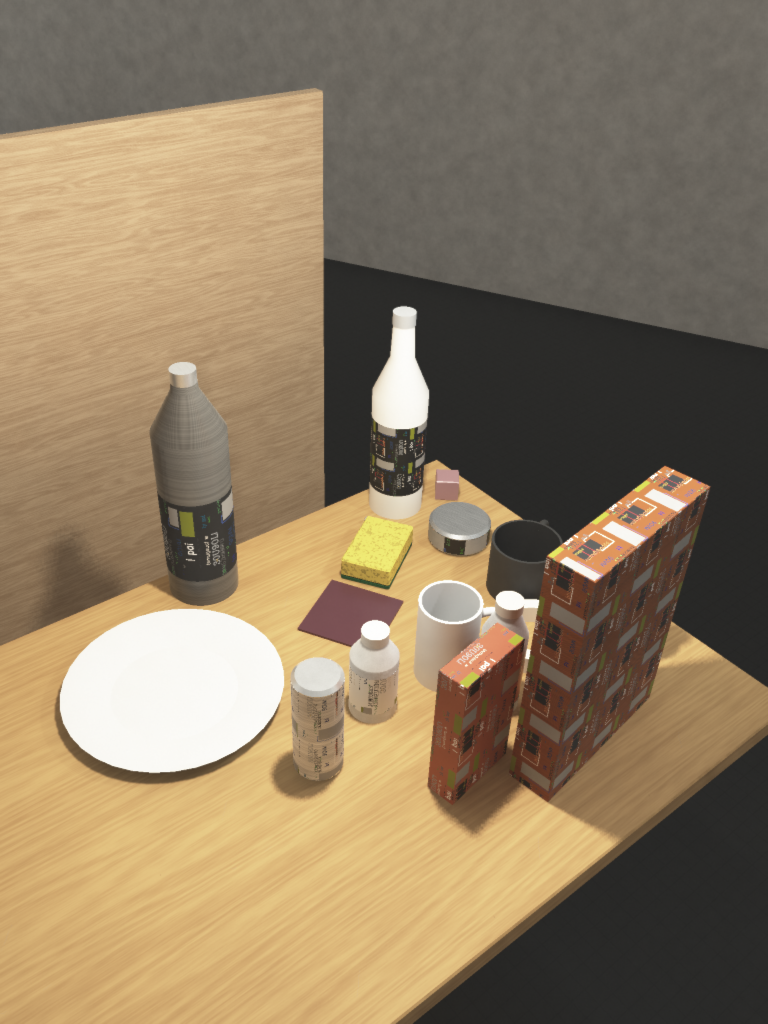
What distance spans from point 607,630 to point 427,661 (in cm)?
25.8

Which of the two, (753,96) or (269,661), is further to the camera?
(753,96)

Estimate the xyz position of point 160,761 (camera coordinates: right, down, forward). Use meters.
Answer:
(-0.231, 0.258, 0.990)

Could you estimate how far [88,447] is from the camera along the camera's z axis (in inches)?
57.26

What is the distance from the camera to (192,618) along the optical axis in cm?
116.3

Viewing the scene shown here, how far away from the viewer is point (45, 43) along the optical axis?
4347 millimetres

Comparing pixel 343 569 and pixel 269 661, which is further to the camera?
pixel 343 569

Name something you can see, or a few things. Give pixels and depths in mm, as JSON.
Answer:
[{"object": "bottle", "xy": [399, 426], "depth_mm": 1268}]

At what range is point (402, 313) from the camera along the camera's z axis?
1.207m

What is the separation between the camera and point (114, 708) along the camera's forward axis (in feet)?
3.470

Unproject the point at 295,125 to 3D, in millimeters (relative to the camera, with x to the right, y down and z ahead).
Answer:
(-130, -568, 1406)

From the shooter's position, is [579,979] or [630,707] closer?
[630,707]

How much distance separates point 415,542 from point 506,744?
0.374 metres

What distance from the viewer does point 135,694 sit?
1.075m

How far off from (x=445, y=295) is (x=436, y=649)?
320.9 centimetres

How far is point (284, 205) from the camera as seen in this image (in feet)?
4.799

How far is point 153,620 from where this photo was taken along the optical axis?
115.7 centimetres

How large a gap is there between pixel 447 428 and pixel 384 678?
7.380 ft
